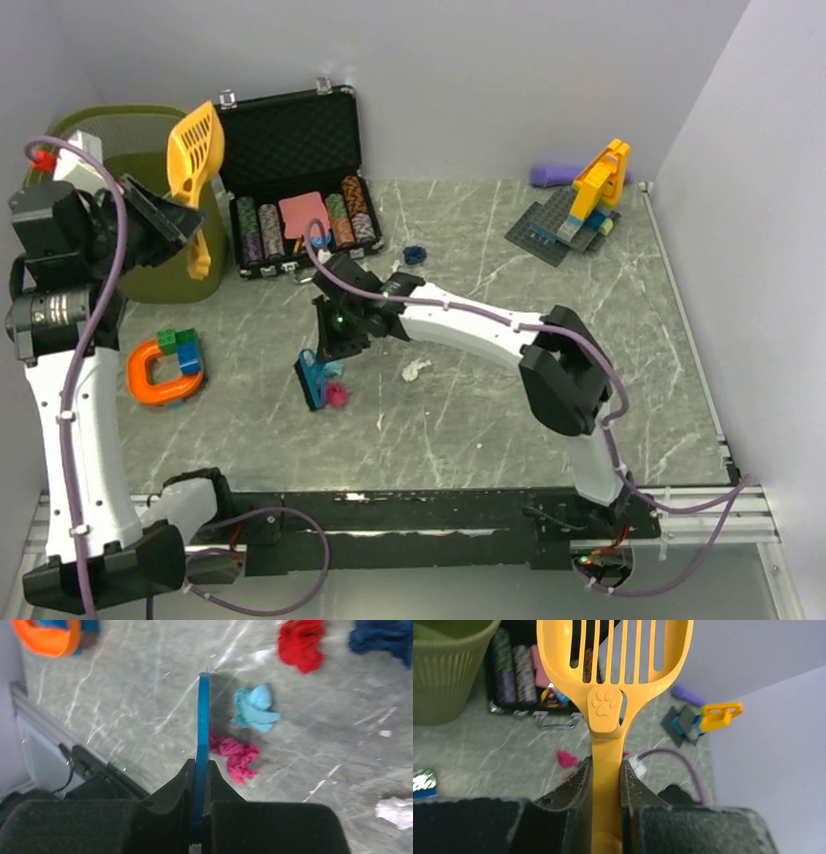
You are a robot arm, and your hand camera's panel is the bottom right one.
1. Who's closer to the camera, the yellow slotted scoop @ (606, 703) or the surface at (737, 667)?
yellow slotted scoop @ (606, 703)
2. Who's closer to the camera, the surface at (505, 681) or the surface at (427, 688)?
surface at (427, 688)
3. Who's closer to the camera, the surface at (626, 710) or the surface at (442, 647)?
surface at (626, 710)
